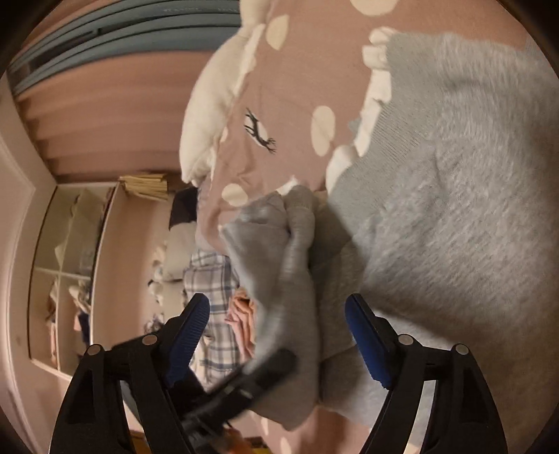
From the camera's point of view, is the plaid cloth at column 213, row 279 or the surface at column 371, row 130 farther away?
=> the plaid cloth at column 213, row 279
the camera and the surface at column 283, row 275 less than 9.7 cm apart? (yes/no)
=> no
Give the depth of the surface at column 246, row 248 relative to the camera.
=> 13.9 cm
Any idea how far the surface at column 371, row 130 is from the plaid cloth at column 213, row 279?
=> 89.3 cm
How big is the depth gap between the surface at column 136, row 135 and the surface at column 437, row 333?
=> 75.5 cm
